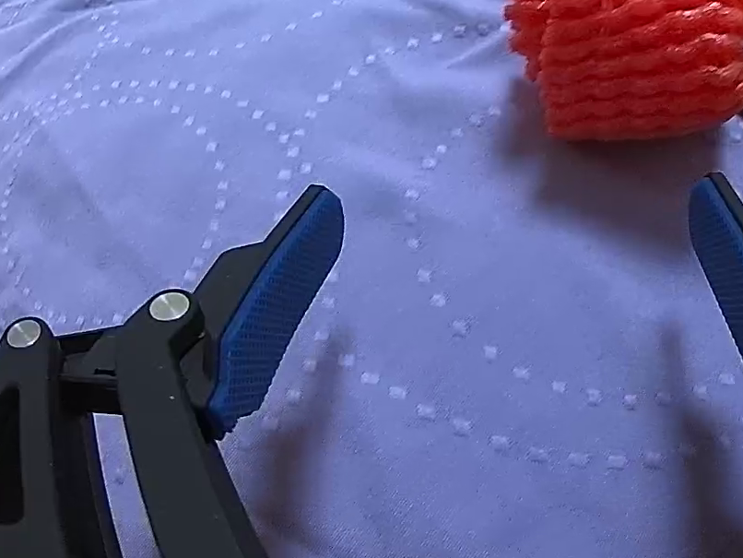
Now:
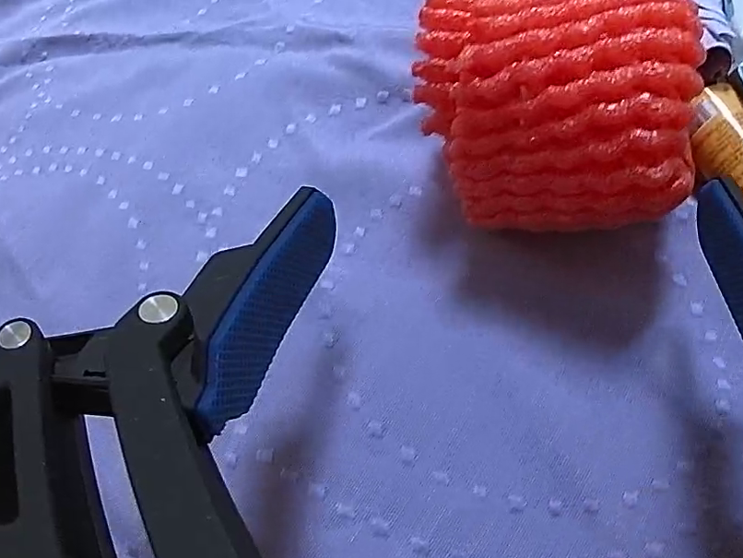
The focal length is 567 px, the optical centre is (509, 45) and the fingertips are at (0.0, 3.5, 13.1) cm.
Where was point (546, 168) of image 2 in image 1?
[627, 71]
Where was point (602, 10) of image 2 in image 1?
out of view
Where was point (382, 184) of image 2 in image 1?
[461, 108]
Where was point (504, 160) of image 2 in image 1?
[589, 65]
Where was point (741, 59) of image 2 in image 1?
out of view
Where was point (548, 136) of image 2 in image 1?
[631, 42]
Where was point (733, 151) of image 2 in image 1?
out of view
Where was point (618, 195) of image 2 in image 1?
[691, 93]
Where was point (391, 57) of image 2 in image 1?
out of view
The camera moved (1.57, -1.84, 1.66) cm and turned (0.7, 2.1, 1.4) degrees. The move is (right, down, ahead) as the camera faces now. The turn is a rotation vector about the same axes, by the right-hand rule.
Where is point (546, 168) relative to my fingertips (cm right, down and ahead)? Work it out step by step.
Match in image 1: (627, 71)
Lens distortion: small
Corrected for the turn = (627, 71) rotated by (-0.7, -2.1, -1.4) degrees = (606, 75)
Disparity in y = 75 − 168 = -93 px
Pixels from centre = 75 − 45 = 30 px
Depth = (focal length × move down − pixels from centre × move ahead) ÷ disparity = (567 × (-1.84) − 30 × 1.66) ÷ (-93) = (-1043.28 − 49.8) ÷ (-93) = -1093.08 ÷ (-93) = 11.8 cm
Right of the camera = (x − centre x) × depth ÷ focal length = (546 − 509) × 11.8 ÷ 567 = 0.8 cm
Down from the camera = (y − centre y) × depth ÷ focal length = (168 − 45) × 11.8 ÷ 567 = 2.6 cm
Offset = (right, down, depth) − fingertips = (0.8, 2.6, 11.8) − (0.0, 3.5, 13.1) = (0.8, -0.9, -1.3) cm
Between the fingers? maybe
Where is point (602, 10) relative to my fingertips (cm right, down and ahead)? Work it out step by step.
Match in image 1: out of view, so can't triangulate
Depth by eye ≈ 11.9 cm
Right of the camera = (x − centre x) × depth ÷ focal length = (602 − 509) × 11.9 ÷ 567 = 2.0 cm
Down from the camera = (y − centre y) × depth ÷ focal length = (10 − 45) × 11.9 ÷ 567 = -0.7 cm
Offset = (right, down, depth) − fingertips = (2.0, -0.7, 11.9) − (0.0, 3.5, 13.1) = (2.0, -4.2, -1.2) cm
Between the fingers? no
